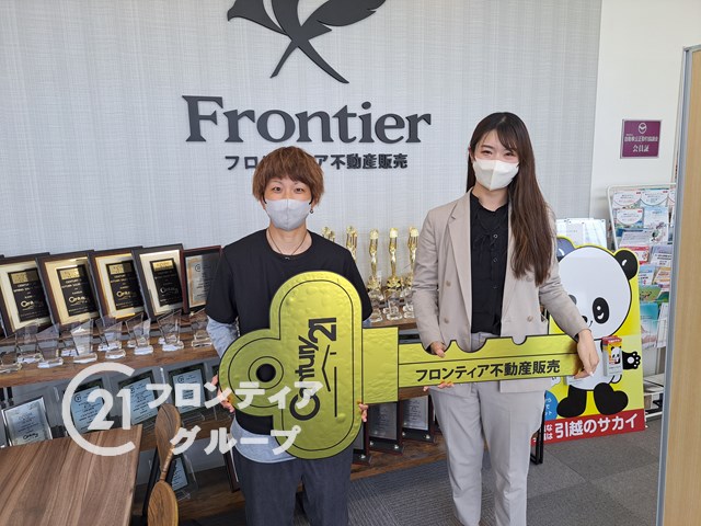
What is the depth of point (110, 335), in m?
2.111
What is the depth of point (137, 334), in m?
2.148
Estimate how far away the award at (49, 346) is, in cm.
178.1
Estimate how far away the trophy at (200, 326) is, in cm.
196.6
